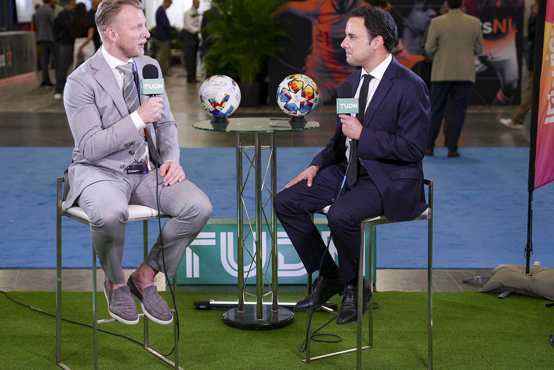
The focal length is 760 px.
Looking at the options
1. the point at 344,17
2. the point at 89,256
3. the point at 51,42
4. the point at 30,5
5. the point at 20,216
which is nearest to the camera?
the point at 89,256

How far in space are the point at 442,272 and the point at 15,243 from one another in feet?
8.08

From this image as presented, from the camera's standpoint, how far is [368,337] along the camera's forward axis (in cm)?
311

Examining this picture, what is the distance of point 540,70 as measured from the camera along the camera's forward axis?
3.56 meters

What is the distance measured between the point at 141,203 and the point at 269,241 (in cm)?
95

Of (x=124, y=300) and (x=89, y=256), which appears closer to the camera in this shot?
(x=124, y=300)

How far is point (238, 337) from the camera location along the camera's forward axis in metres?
3.10

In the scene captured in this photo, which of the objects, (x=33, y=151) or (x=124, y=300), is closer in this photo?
(x=124, y=300)

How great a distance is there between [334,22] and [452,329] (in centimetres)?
817

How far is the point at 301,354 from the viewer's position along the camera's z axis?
9.65 ft

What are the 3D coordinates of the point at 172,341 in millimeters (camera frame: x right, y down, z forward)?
(-421, 632, 3046)

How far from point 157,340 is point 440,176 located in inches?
157

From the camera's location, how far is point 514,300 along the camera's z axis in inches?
139

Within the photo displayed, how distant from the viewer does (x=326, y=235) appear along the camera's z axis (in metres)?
3.67

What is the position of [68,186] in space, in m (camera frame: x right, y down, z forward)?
(-0.78, 0.01, 2.81)

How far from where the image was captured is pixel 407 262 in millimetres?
4120

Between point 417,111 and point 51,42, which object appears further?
point 51,42

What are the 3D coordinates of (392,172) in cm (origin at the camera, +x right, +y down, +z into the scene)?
(42, -4, 279)

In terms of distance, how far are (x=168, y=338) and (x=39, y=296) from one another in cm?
84

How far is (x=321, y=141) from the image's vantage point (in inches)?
328

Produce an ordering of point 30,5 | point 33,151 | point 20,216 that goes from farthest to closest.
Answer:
point 30,5 → point 33,151 → point 20,216

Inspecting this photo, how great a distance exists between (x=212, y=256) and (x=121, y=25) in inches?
52.8

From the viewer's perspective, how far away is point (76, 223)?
4993 millimetres
